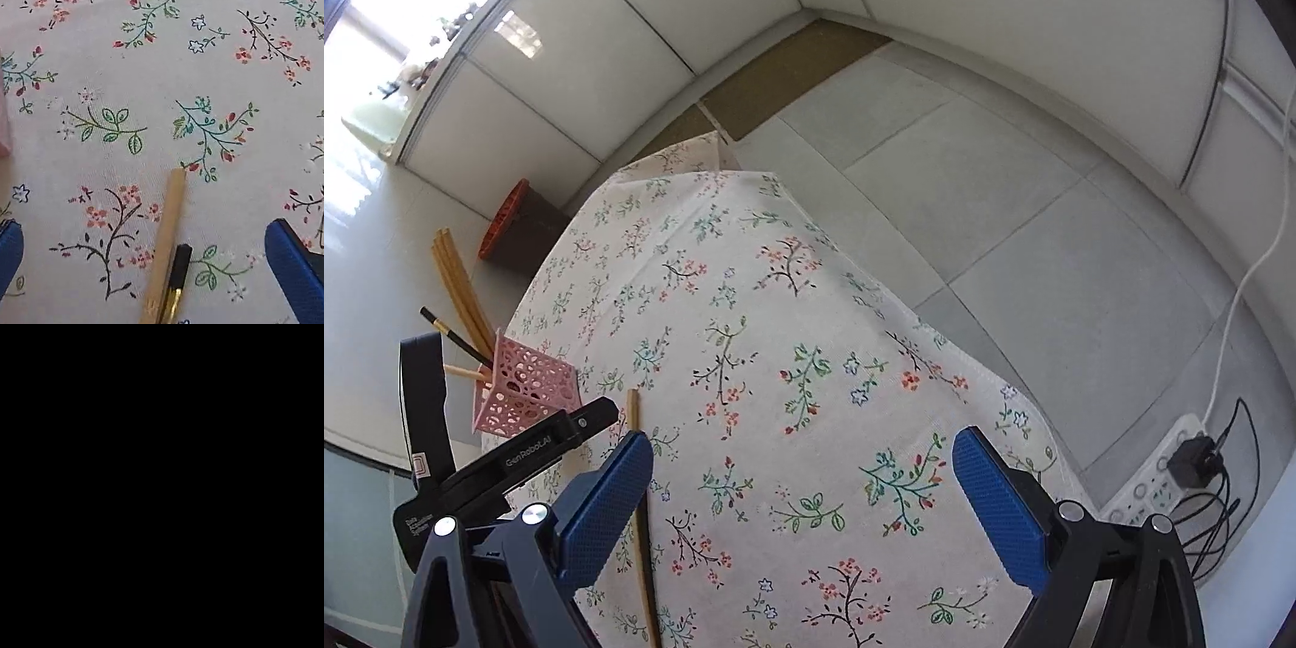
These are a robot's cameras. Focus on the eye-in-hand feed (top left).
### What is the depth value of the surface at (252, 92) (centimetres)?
Depth: 18.2 cm.

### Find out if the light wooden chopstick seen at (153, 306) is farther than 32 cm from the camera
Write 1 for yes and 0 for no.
0

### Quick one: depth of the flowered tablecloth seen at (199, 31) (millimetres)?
It's about 187 mm away.

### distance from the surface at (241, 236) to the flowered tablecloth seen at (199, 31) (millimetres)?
About 123 mm, straight-line.

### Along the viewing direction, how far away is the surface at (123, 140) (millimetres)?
It's roughly 165 mm from the lens.

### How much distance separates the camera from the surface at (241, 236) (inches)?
I'd estimate 6.4 in.

